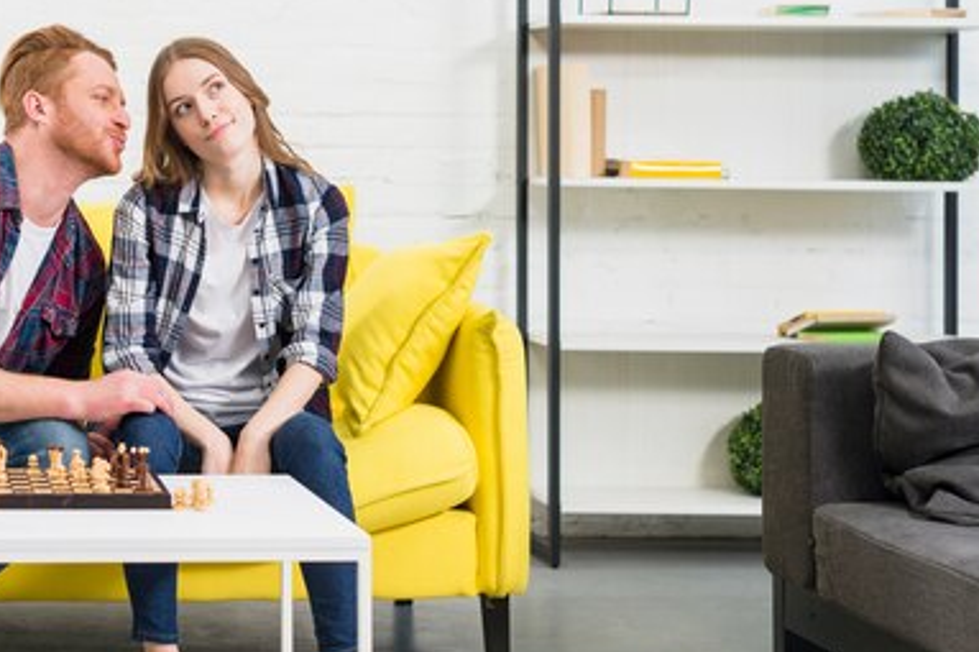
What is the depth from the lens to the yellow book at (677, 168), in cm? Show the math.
Edges: (617, 169), (725, 169)
Real size parallel to the image plane ~ 24.0 cm
Apparent size = 725 - 617 = 108 px
Focal length ~ 2030 px
Distance = focal length * real size / apparent size = 2030 * 24.0 / 108 = 451.1 cm
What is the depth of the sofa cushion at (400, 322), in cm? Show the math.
Edges: (489, 234), (344, 436)
Real size parallel to the image plane ~ 42.2 cm
Apparent size = sqrt((489 - 344)**2 + (436 - 234)**2) = 249 px
Distance = focal length * real size / apparent size = 2030 * 42.2 / 249 = 344.0 cm
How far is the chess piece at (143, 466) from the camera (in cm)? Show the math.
Edges: (141, 446), (146, 491)
Real size parallel to the image plane ~ 5.6 cm
Apparent size = sqrt((146 - 141)**2 + (491 - 446)**2) = 45 px
Distance = focal length * real size / apparent size = 2030 * 5.6 / 45 = 252.6 cm
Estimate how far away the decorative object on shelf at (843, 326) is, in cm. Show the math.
Edges: (778, 324), (893, 324)
Real size parallel to the image plane ~ 25.3 cm
Apparent size = 893 - 778 = 115 px
Distance = focal length * real size / apparent size = 2030 * 25.3 / 115 = 446.6 cm
